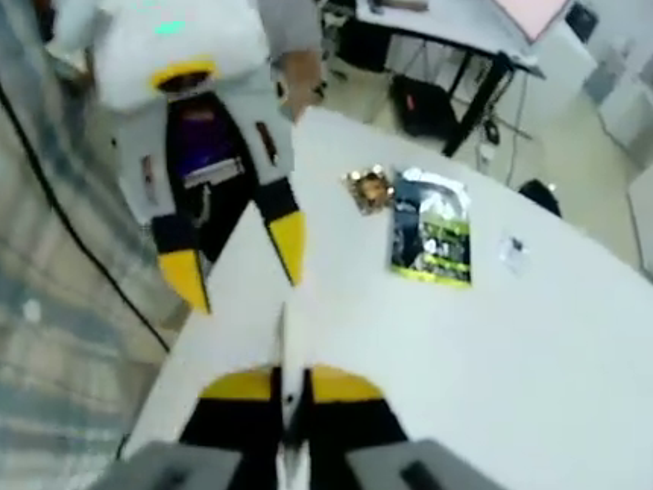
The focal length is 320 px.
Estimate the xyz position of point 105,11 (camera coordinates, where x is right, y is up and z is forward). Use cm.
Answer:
(-7.3, 7.8, 6.5)

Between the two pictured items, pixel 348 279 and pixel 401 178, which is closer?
pixel 348 279

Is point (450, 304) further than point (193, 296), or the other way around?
point (450, 304)

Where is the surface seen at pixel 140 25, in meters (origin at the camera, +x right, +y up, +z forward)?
(-0.058, 0.070, 0.070)

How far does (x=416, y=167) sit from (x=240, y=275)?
0.281 m

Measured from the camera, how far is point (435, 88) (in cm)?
154.6

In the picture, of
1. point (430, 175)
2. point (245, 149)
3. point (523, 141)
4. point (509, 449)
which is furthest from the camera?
point (523, 141)

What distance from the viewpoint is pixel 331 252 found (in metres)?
0.356

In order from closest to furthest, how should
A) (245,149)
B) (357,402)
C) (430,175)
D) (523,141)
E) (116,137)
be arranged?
(357,402) → (116,137) → (245,149) → (430,175) → (523,141)

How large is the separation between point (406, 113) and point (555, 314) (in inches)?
51.92

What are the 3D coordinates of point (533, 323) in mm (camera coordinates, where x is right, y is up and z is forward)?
(288, -112, 362)

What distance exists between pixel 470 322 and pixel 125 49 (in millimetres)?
397

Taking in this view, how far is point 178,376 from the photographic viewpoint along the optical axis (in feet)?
0.891

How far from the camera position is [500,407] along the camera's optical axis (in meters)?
0.309

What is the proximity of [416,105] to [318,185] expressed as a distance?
1324 millimetres

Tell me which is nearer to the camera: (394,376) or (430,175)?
(394,376)

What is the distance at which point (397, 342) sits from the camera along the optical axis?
32.6cm

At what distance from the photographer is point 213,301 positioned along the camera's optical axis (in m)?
0.311

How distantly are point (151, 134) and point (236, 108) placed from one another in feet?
0.151

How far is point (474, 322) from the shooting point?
350mm

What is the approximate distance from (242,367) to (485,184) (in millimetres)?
420

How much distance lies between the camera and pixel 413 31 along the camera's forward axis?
31.2cm

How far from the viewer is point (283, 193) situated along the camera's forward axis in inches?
6.77
